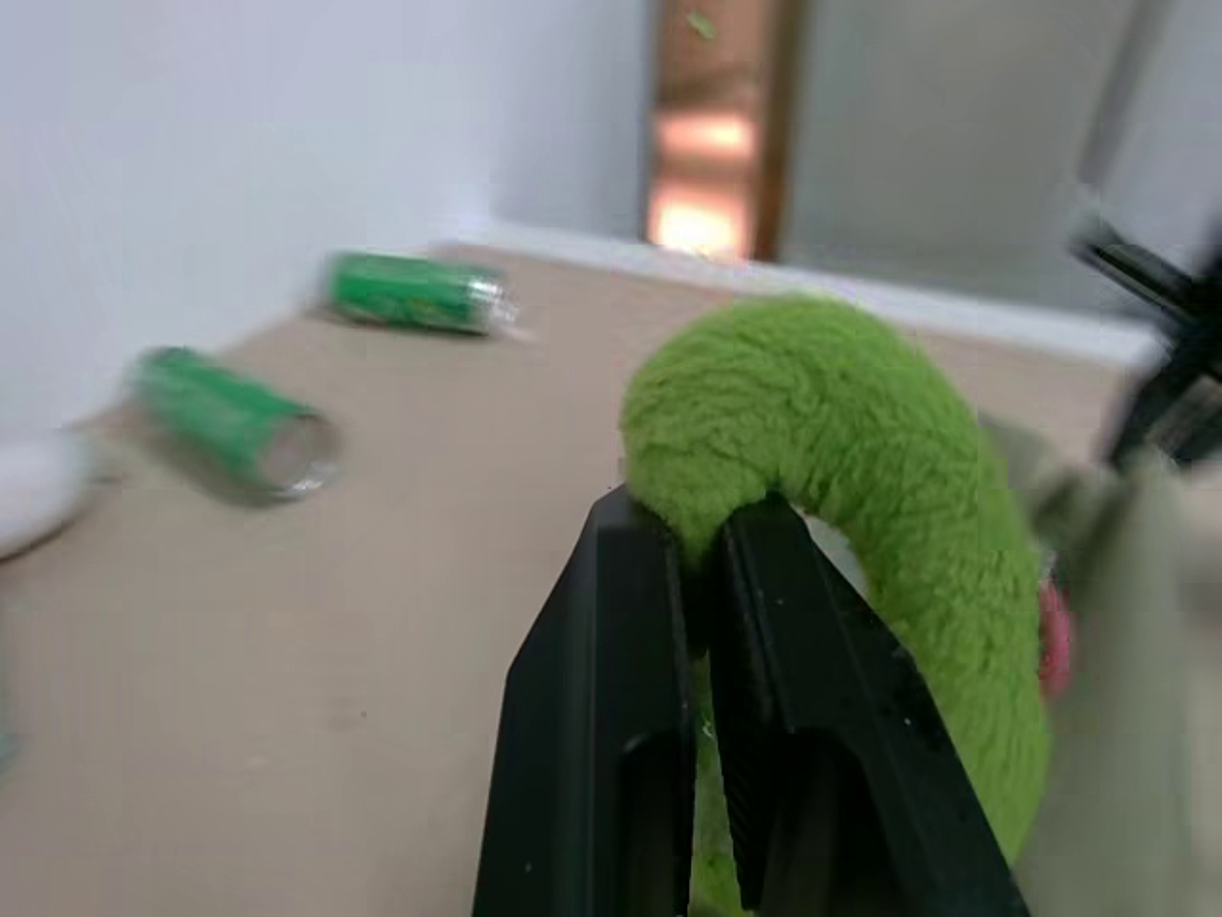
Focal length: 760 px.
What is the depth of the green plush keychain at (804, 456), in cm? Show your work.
True span ≈ 5.7 cm
Endpoints: (676, 337), (1036, 673)
Span in the image = √((1036 - 676)² + (673 - 337)²) = 492 px
Depth = focal length × true span / span in the image = 760 × 5.7 / 492 = 8.8 cm
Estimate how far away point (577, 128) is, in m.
0.950
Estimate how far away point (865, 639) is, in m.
0.065
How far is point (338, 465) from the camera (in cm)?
45.6
